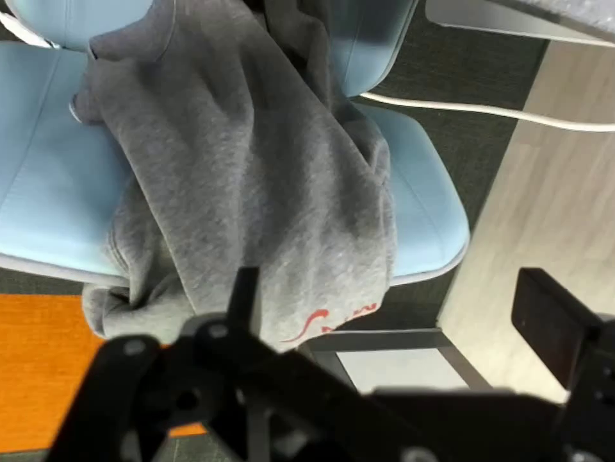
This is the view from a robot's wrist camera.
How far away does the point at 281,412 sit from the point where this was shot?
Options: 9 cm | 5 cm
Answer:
9 cm
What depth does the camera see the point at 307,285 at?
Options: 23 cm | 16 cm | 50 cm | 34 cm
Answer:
34 cm
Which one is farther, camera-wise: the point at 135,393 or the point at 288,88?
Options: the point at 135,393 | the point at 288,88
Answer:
the point at 288,88
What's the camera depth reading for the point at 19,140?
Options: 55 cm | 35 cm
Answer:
35 cm
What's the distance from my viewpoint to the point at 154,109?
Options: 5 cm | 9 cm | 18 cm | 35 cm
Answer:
35 cm
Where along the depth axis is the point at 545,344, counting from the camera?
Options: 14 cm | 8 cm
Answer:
14 cm
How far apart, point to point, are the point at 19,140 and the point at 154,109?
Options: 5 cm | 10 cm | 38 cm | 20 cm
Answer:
10 cm
